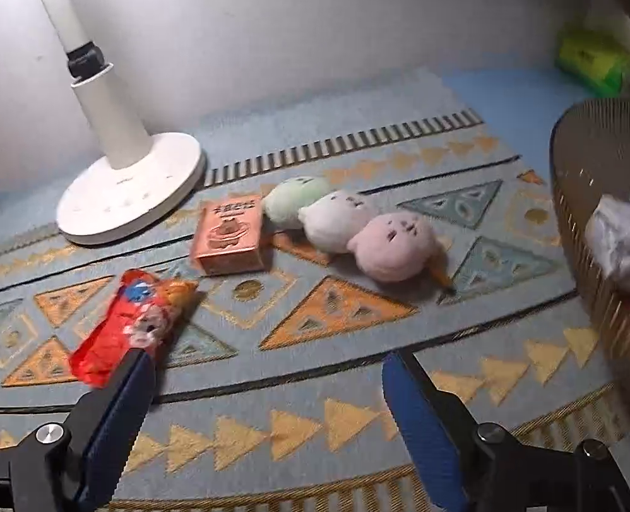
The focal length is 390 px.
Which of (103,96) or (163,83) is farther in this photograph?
(163,83)

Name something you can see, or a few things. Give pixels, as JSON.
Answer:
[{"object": "basket", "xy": [576, 196]}]

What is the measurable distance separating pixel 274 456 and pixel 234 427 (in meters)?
0.025

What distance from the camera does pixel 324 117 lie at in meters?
0.362

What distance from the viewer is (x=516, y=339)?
0.581 ft

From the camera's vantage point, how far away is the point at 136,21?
30.6 cm

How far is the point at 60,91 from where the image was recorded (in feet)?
1.092

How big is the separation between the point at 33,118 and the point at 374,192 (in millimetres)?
387

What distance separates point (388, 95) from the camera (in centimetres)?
37.2

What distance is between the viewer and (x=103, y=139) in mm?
317

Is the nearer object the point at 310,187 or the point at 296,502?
the point at 296,502

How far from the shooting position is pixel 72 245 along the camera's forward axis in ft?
0.969

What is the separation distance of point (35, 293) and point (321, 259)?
237mm

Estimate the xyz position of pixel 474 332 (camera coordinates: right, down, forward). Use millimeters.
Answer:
(82, 38, 185)

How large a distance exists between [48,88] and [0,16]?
11.0cm

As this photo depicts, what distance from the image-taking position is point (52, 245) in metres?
0.303

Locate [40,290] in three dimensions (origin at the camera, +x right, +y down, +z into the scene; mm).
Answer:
(-224, 30, 262)
